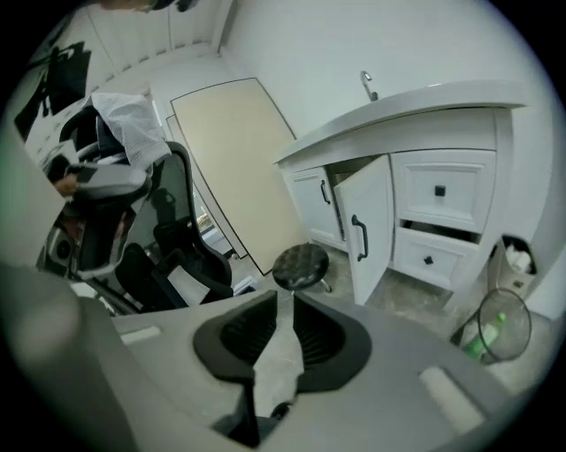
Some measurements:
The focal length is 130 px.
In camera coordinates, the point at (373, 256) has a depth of 33.9 centimetres.
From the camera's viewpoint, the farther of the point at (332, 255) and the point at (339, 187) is the point at (332, 255).
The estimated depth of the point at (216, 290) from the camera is 46.6 centimetres.
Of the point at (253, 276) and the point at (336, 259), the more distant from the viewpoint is the point at (253, 276).
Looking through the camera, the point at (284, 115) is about 108.6 centimetres away.
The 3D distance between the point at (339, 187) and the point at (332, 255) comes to 85.6 centimetres.
